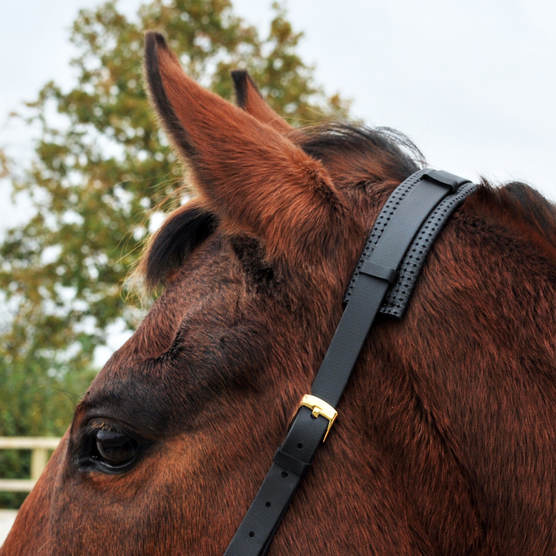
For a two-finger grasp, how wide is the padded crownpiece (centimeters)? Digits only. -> 4.6
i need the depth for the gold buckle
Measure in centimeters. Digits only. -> 63.5
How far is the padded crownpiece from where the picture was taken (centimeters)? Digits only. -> 65.6
